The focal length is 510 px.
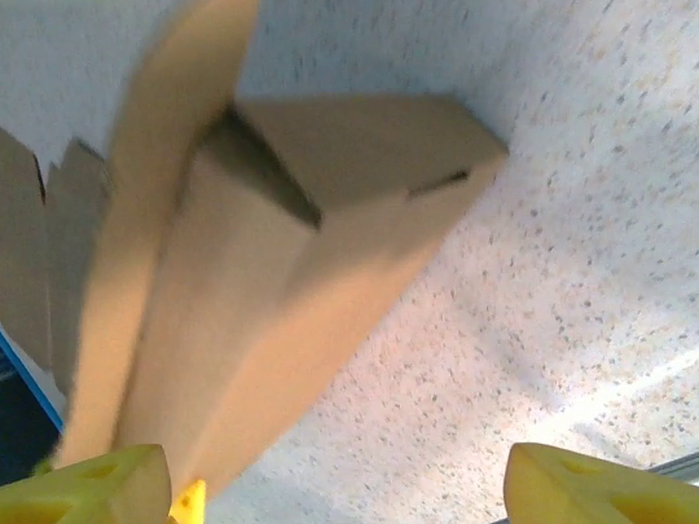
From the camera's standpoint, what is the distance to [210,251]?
0.166 m

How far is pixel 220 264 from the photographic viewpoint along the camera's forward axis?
0.545ft

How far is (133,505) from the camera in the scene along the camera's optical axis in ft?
0.251

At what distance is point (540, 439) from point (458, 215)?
15.4 centimetres

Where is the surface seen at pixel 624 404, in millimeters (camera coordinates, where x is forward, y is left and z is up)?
(283, -153, -80)

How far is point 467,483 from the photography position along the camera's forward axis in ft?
1.185

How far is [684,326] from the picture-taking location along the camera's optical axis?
25.6 centimetres

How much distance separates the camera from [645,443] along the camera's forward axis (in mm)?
284

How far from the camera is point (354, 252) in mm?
191

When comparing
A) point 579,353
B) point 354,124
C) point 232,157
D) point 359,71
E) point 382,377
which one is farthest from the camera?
point 382,377

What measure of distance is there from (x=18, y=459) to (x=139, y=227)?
0.822 m

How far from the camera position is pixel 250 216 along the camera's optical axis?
0.154 metres

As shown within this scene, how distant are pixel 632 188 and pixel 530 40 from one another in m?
0.088

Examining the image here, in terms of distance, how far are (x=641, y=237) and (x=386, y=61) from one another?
6.58 inches

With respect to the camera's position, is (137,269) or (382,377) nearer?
(137,269)

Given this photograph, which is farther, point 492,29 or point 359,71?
point 359,71

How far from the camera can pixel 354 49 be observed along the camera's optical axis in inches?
12.13

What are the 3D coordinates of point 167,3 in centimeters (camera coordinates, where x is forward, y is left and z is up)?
(37.7, 13.5, 19.2)

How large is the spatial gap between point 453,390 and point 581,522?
285 mm

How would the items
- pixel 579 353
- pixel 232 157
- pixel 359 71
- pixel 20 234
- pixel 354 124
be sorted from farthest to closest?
pixel 20 234 > pixel 359 71 > pixel 579 353 > pixel 354 124 > pixel 232 157

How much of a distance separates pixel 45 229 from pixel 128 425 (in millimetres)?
456

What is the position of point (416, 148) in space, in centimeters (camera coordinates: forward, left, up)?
(21.1, -2.7, 4.7)

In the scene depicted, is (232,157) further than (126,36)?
No
